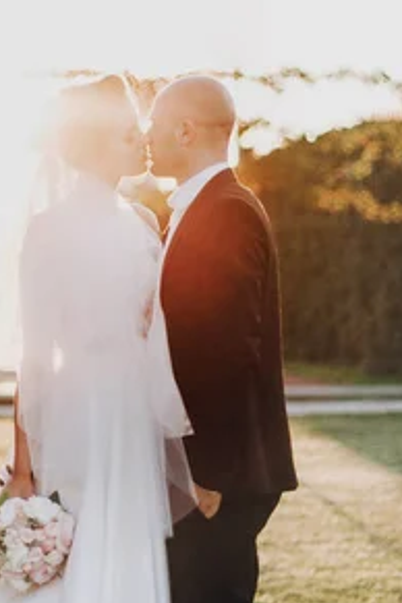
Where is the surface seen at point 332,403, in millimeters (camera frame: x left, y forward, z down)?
(-1648, 17106, 1276)

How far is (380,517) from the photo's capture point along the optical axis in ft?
29.3

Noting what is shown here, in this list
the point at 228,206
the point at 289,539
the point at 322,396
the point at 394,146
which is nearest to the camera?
the point at 228,206

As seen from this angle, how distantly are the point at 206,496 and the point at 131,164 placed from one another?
875 mm

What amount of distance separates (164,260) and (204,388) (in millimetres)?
337

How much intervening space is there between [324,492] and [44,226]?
6873mm

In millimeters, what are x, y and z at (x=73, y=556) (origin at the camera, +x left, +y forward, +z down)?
(323, 3411, 646)

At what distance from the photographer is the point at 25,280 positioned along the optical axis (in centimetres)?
343

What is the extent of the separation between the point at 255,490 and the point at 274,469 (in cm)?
10

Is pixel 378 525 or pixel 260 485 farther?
pixel 378 525

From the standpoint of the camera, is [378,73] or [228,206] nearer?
[228,206]

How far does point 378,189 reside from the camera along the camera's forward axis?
22.2m

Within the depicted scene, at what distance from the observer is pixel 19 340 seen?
3.52m

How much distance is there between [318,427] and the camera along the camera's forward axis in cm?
1425

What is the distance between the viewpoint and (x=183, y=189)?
136 inches

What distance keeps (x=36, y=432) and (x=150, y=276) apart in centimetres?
50

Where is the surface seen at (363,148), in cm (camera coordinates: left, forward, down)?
(-273, 2307, -258)

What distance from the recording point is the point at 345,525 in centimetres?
863

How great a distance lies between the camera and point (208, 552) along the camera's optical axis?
3.46 meters

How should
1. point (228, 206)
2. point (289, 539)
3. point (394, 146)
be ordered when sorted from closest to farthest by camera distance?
1. point (228, 206)
2. point (289, 539)
3. point (394, 146)

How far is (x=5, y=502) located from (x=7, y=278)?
587mm

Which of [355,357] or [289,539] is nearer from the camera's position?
[289,539]

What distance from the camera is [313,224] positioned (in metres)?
23.7
